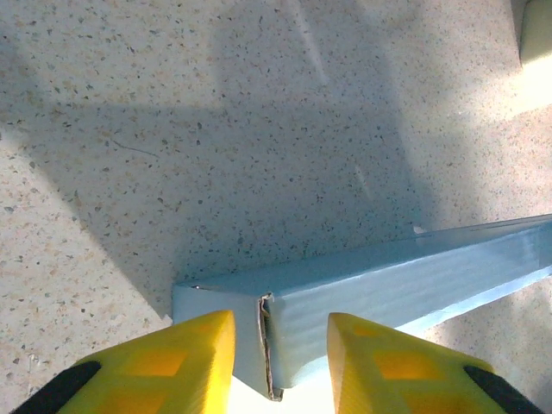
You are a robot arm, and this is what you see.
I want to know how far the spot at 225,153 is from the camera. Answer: About 237 millimetres.
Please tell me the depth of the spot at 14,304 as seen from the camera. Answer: About 174 millimetres.
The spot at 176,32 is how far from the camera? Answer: About 226 millimetres.
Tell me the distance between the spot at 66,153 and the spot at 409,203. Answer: About 284 millimetres.
